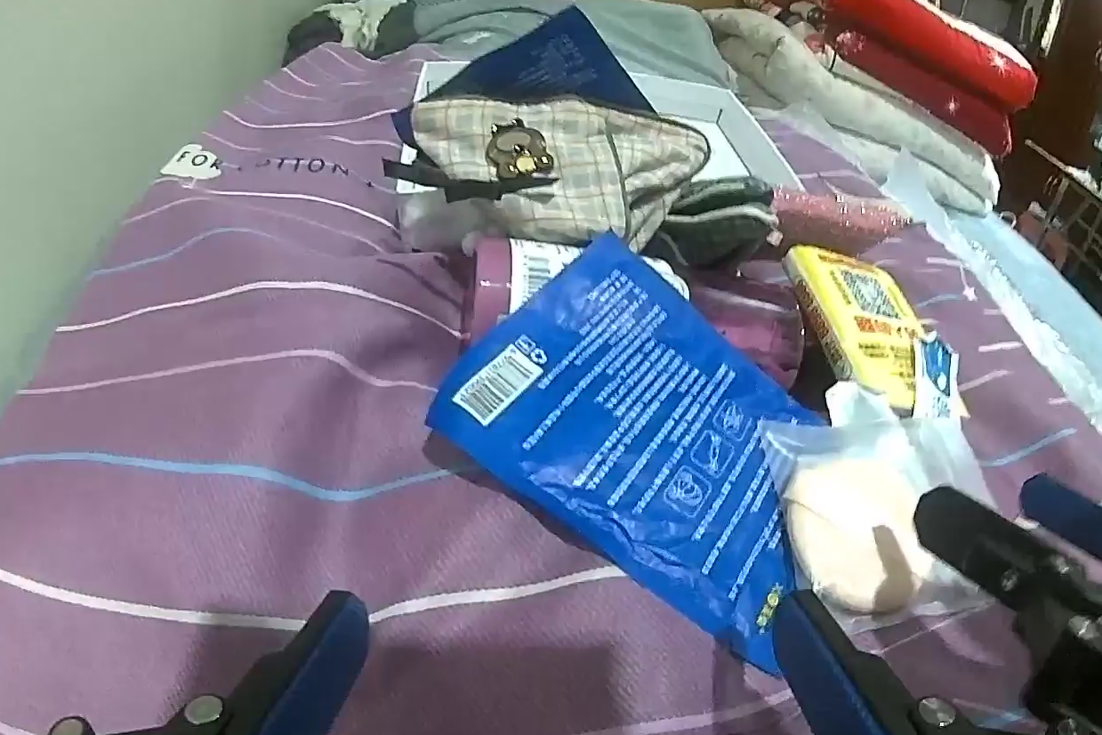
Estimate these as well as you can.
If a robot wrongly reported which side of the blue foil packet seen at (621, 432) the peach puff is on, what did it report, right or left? left
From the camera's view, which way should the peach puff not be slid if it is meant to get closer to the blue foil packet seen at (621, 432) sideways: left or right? right
